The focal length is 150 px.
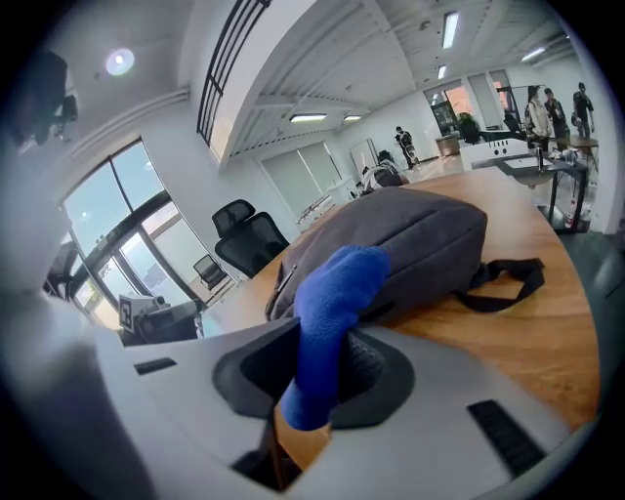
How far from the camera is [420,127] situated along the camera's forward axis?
3.025 m

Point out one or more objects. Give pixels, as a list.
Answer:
- black strap [500,281]

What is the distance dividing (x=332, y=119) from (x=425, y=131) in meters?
2.919

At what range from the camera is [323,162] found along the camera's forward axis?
541.9cm

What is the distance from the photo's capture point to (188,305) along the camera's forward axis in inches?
7.88

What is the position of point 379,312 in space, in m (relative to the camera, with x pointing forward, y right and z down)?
(0.170, 0.084, 0.084)

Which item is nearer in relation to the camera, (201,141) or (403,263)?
(403,263)

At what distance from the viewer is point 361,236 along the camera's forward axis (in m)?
0.208

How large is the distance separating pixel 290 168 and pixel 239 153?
5.453 feet

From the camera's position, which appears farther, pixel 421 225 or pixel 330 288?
pixel 421 225

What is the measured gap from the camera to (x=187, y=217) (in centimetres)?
265.6

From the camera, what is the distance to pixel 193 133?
2.535 meters

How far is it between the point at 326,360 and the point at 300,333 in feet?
0.081

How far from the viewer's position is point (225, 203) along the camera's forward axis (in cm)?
318.6

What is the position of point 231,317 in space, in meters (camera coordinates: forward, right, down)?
(0.485, -0.308, 0.269)

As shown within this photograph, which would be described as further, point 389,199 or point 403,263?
point 389,199

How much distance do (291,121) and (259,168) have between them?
1729 mm

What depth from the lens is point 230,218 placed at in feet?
3.385
